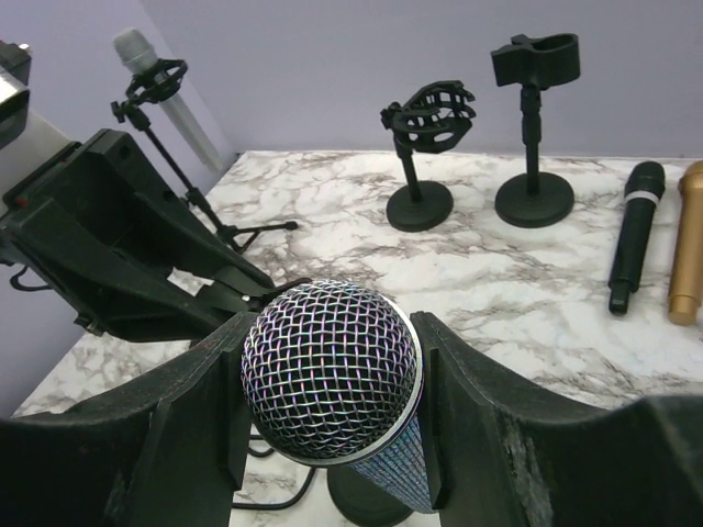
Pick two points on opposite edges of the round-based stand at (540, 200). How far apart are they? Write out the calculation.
Real size ≈ 10.7 cm
Endpoints: (495, 200), (573, 200)
Size in pixels = 573 - 495 = 78 px
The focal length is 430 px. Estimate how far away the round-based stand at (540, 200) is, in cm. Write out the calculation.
Depth = focal length * real size / size in pixels = 430 * 10.7 / 78 = 59.0 cm
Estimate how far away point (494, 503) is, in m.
0.067
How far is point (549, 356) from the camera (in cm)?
48.4
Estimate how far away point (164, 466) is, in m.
0.070
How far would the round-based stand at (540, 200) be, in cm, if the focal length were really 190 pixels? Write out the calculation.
Depth = focal length * real size / size in pixels = 190 * 10.7 / 78 = 26.1 cm
